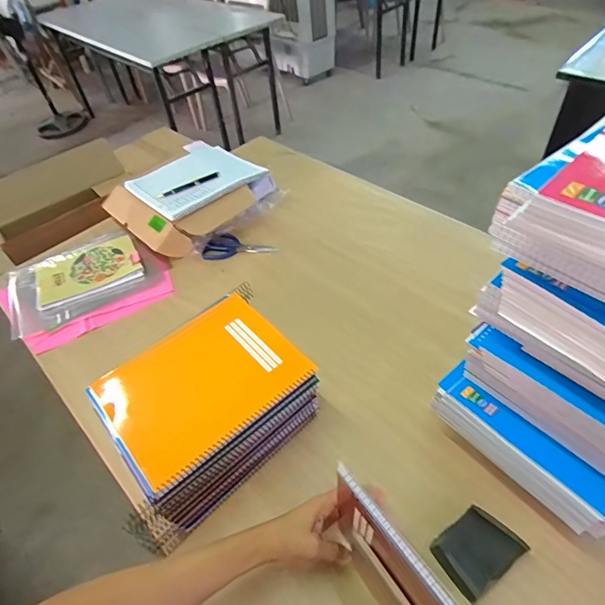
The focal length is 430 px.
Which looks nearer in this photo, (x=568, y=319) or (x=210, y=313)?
(x=568, y=319)

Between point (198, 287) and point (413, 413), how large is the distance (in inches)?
20.65

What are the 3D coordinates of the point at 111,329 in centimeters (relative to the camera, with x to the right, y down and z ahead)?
(-39.4, 5.6, 87.7)

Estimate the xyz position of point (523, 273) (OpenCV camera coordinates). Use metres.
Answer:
(0.195, -0.026, 0.377)

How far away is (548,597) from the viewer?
1.666ft

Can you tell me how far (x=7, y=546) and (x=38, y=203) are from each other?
1.316m

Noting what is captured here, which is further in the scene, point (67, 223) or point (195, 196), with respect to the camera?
point (67, 223)

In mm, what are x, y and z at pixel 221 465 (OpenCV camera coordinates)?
(-104, 209, 545)

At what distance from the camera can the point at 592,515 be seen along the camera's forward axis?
1.524ft

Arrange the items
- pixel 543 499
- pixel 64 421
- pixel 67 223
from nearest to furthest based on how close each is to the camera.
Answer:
1. pixel 543 499
2. pixel 67 223
3. pixel 64 421

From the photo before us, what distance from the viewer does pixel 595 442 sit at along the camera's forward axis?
1.462ft

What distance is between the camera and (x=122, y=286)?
0.953 m

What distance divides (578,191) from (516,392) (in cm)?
28.4

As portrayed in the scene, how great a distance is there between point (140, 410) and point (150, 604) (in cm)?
30.6

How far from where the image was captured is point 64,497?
73.73 inches

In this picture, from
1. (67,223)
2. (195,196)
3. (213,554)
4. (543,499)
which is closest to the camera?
(213,554)

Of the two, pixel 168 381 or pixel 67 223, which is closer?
pixel 168 381

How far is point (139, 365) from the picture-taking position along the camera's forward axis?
0.645 m

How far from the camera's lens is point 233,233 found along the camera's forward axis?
1029 millimetres

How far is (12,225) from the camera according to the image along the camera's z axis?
1451mm

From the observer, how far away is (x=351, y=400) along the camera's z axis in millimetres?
722

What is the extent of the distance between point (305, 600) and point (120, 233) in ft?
3.007

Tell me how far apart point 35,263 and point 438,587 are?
42.92 inches
